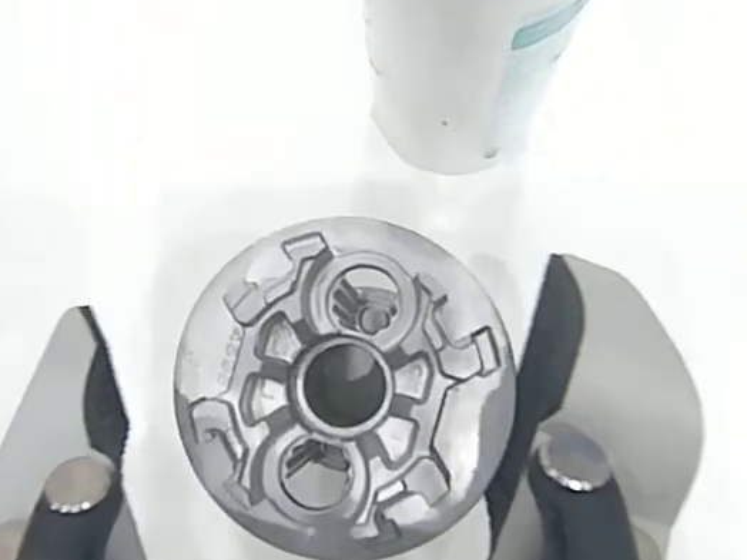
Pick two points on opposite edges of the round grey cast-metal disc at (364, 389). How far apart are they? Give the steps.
Actual size: about 5.6 cm
Opposite edges: (176, 389), (513, 389)
Size in the image = 513 - 176 = 337 px
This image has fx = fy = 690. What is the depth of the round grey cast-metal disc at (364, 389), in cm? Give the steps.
Distance from the camera = focal length * actual size / size in the image = 690 * 5.6 / 337 = 11.5 cm
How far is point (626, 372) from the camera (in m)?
0.093
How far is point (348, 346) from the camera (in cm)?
11.4
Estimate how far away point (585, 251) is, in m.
0.168
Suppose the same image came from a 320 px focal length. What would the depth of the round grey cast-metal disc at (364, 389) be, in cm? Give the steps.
Distance from the camera = focal length * actual size / size in the image = 320 * 5.6 / 337 = 5.3 cm
